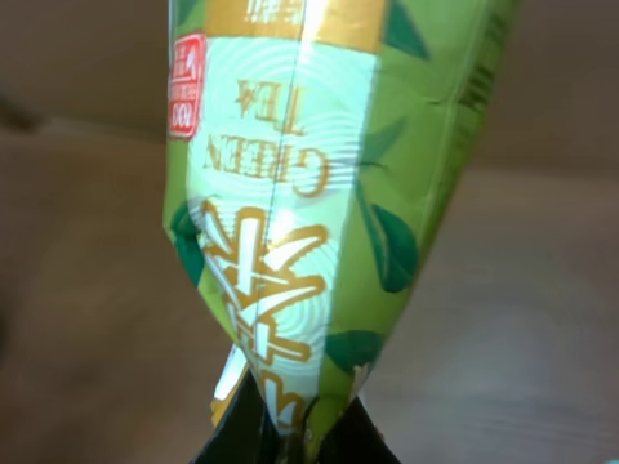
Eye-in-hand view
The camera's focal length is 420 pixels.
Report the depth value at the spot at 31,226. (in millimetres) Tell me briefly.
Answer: Seen from the camera, the spot at 31,226 lies at a depth of 656 millimetres.
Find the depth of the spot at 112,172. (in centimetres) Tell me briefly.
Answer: The depth of the spot at 112,172 is 65.8 centimetres.
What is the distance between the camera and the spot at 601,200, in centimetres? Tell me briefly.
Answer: Along the camera's viewing axis, the spot at 601,200 is 44.4 centimetres out.
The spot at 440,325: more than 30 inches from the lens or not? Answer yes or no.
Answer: no
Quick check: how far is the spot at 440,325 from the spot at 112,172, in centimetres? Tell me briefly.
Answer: As the crow flies, the spot at 440,325 to the spot at 112,172 is 53.8 centimetres.
